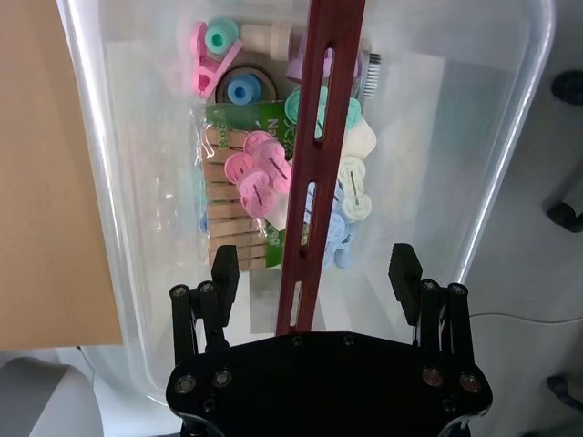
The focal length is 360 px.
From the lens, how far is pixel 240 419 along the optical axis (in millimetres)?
98

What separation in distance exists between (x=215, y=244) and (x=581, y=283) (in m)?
1.37

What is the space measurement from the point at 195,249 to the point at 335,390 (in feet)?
0.79

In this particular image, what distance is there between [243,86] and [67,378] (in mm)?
488

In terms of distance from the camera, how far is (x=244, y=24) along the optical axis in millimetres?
266

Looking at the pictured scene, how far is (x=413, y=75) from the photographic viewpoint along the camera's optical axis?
288 millimetres

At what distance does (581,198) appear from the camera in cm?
104.0

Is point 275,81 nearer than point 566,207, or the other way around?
point 275,81

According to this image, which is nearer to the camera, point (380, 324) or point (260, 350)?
point (260, 350)

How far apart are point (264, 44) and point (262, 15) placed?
20mm

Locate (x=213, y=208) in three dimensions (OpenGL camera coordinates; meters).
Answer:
(-0.062, 0.009, -0.292)

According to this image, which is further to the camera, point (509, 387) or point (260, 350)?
point (509, 387)

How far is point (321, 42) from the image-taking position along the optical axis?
12.4cm

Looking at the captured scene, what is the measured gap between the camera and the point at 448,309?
14.5 centimetres

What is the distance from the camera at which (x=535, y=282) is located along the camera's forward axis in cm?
116.4

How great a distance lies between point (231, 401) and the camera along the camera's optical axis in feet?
0.34

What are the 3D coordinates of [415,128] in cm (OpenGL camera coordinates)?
(10.9, 7.8, -30.9)

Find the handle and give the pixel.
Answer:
(319, 137)
